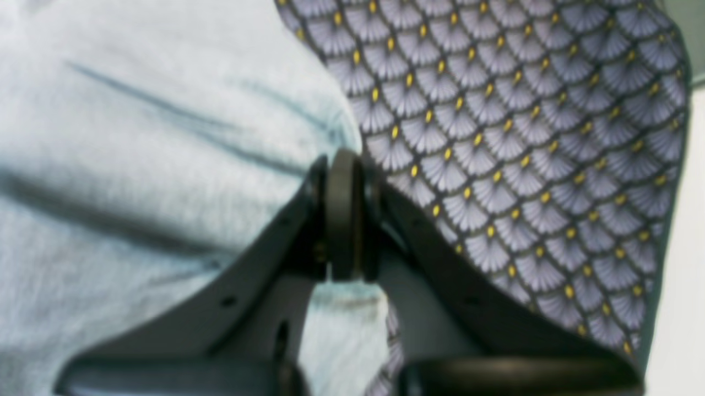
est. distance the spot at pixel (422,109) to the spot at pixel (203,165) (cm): 13.7
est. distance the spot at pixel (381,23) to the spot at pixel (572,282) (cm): 21.8
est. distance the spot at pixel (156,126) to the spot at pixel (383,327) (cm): 16.0
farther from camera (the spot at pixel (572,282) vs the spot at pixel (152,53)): spot at pixel (572,282)
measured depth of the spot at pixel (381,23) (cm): 20.2
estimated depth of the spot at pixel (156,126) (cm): 15.4
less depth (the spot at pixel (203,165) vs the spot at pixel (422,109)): spot at pixel (203,165)
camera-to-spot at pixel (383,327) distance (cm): 16.5
